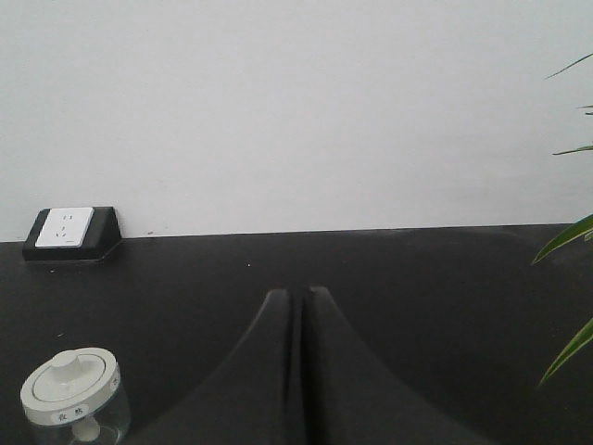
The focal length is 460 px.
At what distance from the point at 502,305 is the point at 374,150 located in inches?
12.86

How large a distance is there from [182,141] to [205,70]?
0.434 ft

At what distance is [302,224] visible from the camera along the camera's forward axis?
0.86 m

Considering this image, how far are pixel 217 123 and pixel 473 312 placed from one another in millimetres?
507

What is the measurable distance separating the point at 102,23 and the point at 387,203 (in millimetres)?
572

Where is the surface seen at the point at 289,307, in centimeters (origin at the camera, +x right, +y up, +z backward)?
(-0.2, -2.4, -10.7)

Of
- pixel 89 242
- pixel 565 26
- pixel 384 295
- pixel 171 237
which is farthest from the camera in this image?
pixel 171 237

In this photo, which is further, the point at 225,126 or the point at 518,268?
the point at 225,126

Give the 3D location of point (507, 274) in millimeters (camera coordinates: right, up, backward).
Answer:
(304, -101, -673)

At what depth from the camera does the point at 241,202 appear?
85.3 centimetres

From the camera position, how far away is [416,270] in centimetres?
70.0

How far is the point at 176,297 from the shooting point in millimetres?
678

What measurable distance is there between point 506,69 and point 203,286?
1.929 ft

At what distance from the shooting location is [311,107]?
77.2 centimetres

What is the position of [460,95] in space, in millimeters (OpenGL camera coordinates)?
(262, 181, -750)

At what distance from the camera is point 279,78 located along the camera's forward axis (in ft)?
2.48

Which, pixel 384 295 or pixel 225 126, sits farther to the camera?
pixel 225 126

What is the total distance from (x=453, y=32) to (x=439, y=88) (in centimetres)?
8.5

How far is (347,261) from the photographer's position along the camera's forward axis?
0.74 metres

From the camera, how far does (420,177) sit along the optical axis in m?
0.81

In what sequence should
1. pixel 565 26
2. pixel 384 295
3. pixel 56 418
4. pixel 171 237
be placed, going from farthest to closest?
pixel 171 237 > pixel 565 26 > pixel 384 295 > pixel 56 418

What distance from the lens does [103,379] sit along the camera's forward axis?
406 millimetres

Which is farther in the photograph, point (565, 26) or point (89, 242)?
point (89, 242)
